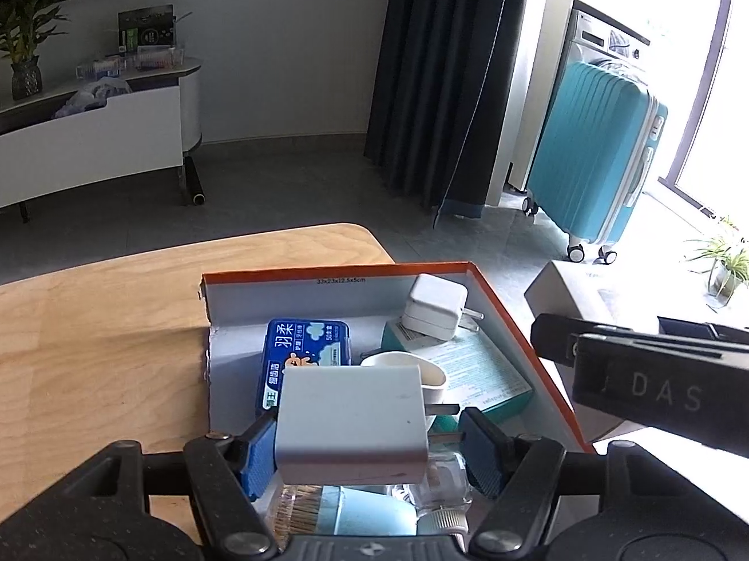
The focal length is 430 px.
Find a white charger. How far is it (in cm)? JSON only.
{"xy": [352, 420], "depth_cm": 13.2}
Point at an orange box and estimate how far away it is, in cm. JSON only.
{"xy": [515, 329], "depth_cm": 31.0}
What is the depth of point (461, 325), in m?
0.313
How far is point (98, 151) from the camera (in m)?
0.879
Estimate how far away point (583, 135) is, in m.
1.153
